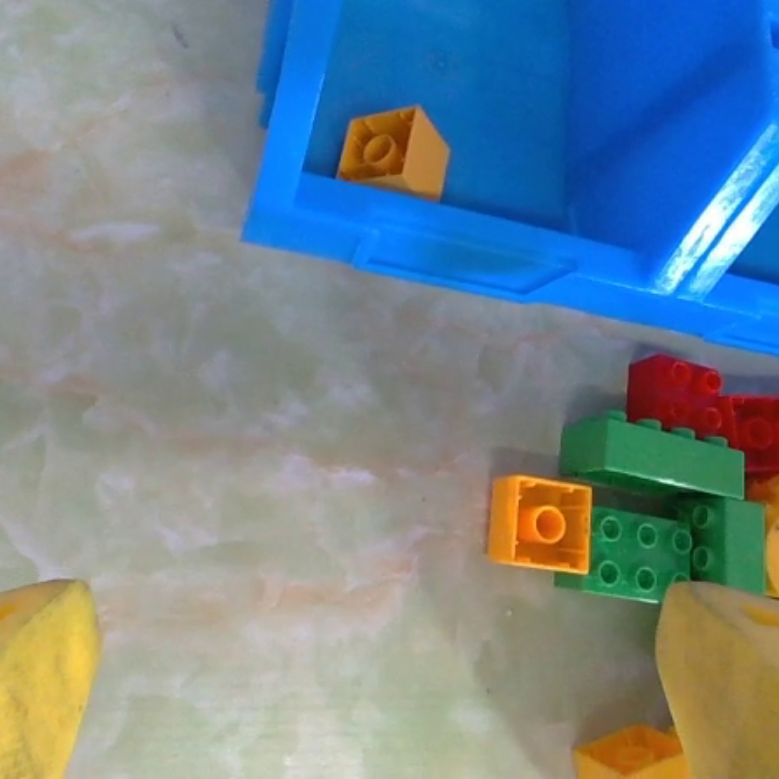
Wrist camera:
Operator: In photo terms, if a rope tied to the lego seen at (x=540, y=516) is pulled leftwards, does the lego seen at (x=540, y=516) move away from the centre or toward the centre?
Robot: Toward the centre.
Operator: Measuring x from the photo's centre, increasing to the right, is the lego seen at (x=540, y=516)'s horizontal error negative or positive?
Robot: Positive.
